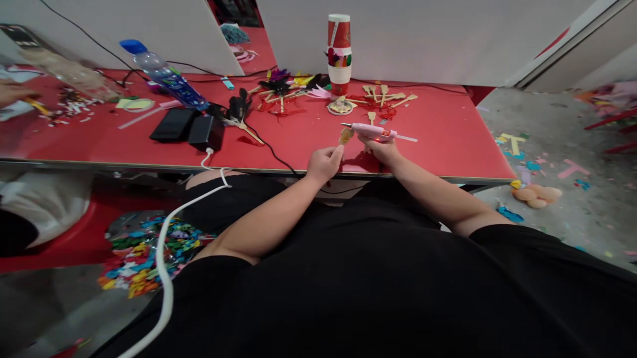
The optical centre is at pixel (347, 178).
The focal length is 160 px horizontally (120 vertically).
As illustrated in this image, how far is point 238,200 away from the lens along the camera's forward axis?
0.36 meters

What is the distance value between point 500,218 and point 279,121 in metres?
0.67

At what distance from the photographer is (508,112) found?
5.836 feet

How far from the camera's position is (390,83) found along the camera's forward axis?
666mm

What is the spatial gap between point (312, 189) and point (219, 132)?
39.2cm

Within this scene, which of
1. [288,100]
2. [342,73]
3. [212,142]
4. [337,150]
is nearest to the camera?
[337,150]

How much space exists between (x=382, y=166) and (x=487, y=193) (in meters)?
1.31

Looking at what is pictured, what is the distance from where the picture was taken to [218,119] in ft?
1.70

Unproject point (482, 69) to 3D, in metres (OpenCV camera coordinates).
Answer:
(0.545, -0.582, 0.654)

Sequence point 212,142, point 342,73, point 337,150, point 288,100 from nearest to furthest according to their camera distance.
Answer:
point 337,150
point 212,142
point 342,73
point 288,100

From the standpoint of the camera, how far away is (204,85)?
0.62 m

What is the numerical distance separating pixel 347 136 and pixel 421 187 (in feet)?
0.76

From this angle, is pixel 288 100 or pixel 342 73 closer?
pixel 342 73

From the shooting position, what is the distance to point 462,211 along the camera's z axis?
0.34 m

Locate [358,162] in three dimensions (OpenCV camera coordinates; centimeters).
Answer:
(3.3, -6.0, 45.4)

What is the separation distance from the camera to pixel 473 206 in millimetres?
334

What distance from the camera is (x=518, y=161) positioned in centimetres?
145.1

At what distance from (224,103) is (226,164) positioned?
0.33 metres

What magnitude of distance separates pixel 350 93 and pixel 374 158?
39.4 cm

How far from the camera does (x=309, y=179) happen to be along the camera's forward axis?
366 mm

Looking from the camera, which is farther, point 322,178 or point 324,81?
point 324,81

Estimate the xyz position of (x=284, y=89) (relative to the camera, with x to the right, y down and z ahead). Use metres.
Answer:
(-0.230, -0.438, 0.603)
